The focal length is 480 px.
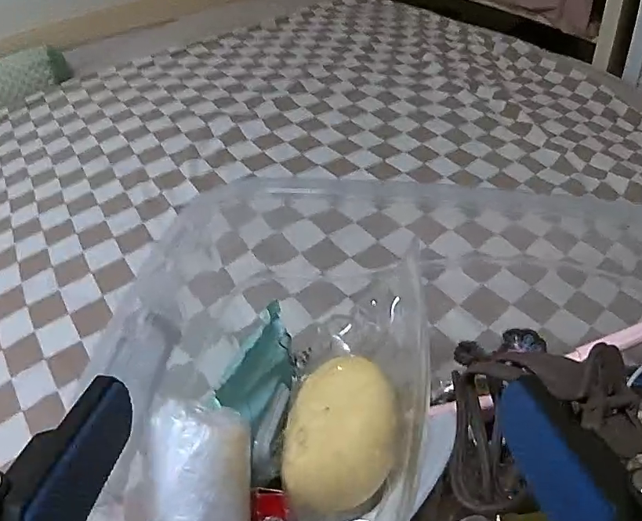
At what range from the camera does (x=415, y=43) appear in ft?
3.138

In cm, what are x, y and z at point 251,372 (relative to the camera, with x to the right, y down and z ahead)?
(-3.8, 6.1, 25.7)

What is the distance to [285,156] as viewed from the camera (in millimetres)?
635

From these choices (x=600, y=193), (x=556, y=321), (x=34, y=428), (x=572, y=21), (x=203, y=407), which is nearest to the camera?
(x=203, y=407)

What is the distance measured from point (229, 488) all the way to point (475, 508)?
89mm

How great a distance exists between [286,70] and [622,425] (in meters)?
0.835

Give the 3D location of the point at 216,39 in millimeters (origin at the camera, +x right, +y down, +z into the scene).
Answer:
(-229, -487, 968)

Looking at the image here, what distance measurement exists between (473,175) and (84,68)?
810mm

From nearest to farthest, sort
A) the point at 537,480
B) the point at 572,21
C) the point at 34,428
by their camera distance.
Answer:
1. the point at 537,480
2. the point at 34,428
3. the point at 572,21

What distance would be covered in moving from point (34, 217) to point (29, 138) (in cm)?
24.7

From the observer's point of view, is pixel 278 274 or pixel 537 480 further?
pixel 278 274

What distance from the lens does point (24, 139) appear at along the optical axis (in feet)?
2.232

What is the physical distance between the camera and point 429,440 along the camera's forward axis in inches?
6.29

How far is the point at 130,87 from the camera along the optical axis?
0.802 m

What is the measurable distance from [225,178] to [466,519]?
51.1 centimetres

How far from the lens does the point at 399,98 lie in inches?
30.48

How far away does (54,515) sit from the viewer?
6.4 centimetres

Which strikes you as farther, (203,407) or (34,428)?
(34,428)

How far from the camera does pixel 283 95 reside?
769 millimetres

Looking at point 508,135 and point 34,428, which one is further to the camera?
point 508,135

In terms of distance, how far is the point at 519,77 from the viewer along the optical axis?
86.2 cm

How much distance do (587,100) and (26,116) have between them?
41.96 inches

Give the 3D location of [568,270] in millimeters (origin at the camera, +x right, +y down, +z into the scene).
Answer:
(272, 13, 481)
